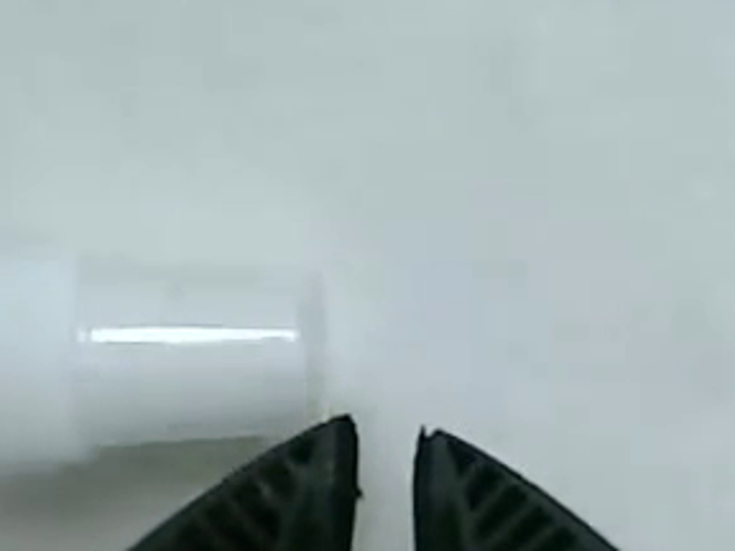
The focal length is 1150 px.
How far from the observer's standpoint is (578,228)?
15.6cm

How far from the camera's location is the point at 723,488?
16.0 cm

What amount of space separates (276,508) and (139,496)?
0.038 meters

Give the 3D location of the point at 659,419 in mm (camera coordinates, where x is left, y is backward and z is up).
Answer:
(-41, -159, -20)

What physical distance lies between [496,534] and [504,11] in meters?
0.072

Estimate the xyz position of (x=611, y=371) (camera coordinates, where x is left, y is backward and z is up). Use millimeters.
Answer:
(-34, -158, -13)

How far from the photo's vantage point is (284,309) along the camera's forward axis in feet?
0.471

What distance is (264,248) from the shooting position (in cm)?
15.2

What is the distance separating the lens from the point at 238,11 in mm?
150

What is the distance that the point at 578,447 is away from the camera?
0.158 metres

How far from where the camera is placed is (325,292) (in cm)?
15.2

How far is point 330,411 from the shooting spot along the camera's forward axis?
153 millimetres

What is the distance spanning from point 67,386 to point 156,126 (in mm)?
35

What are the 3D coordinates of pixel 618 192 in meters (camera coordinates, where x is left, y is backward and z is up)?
(-0.034, -0.156, 0.011)

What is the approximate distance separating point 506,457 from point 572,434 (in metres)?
0.010

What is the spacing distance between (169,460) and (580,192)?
0.215 ft

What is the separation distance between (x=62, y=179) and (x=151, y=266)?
0.016 meters

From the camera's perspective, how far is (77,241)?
0.492 feet
